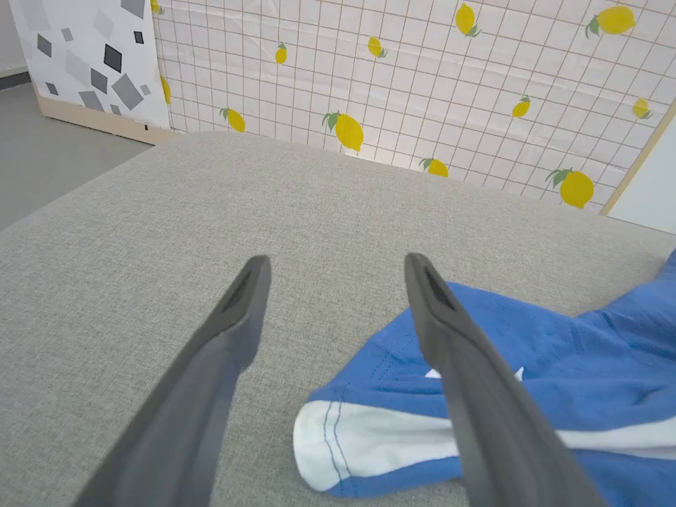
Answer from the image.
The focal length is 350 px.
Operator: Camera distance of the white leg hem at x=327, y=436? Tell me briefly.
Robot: About 16.1 centimetres from the camera.
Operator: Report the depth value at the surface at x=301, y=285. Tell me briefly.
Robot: Estimated at 23.7 centimetres.
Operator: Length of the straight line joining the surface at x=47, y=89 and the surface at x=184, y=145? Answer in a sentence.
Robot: It's about 113.4 centimetres.
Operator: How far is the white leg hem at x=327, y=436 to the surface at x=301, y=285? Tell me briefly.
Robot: Best guess: 10.0 centimetres.
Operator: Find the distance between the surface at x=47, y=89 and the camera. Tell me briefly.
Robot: Close to 108.4 centimetres.
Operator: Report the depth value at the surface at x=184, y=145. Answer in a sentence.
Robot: That's 41.0 centimetres.
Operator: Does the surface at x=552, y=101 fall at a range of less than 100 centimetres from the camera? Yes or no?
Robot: yes
